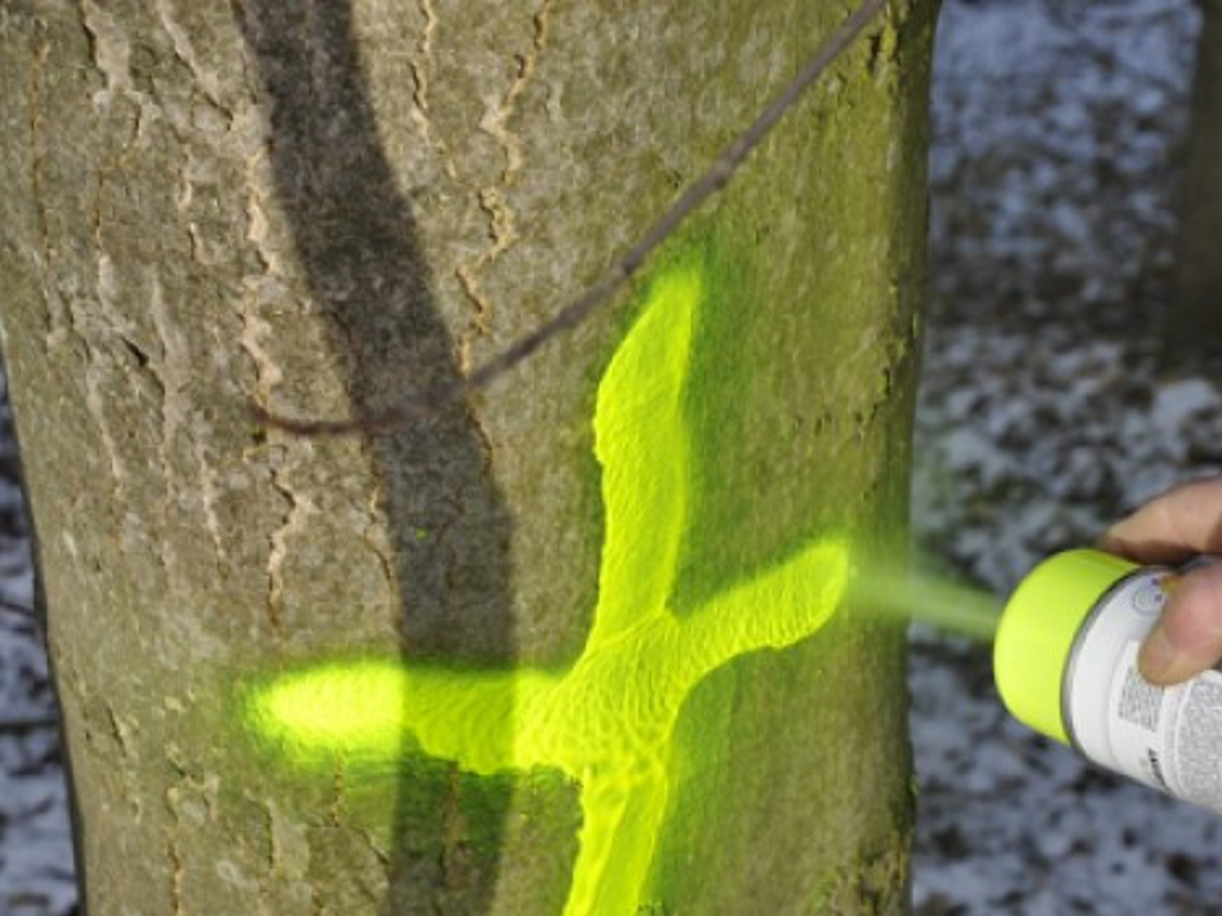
**Question:** What's the overall length of the yellow can cap? Use mm.
**Answer:** 55 mm

